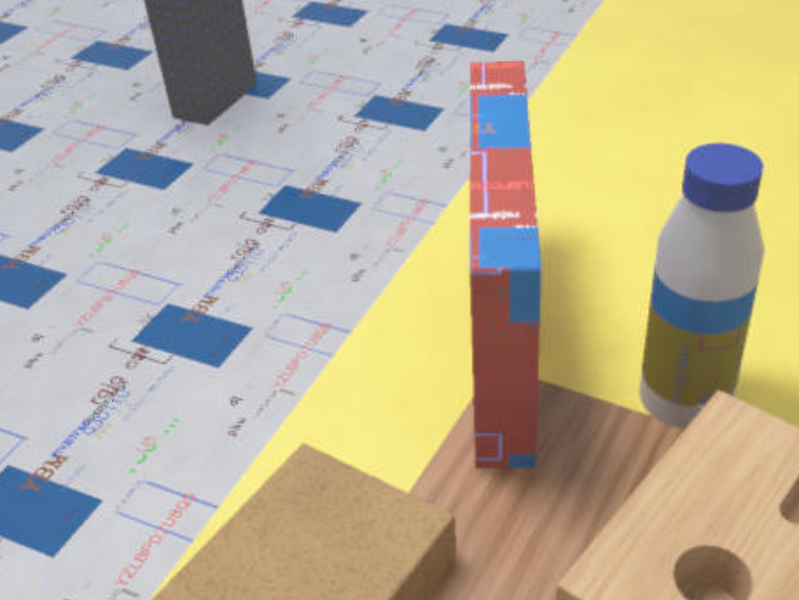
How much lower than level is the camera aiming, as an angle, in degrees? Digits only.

40

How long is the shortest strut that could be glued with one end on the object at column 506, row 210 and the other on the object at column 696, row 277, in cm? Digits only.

5.1

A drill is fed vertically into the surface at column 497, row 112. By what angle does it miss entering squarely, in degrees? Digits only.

0

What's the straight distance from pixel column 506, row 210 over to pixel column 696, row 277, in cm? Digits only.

8.1

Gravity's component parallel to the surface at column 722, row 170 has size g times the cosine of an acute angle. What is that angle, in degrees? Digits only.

90

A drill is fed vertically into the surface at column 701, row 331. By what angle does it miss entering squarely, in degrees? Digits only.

90

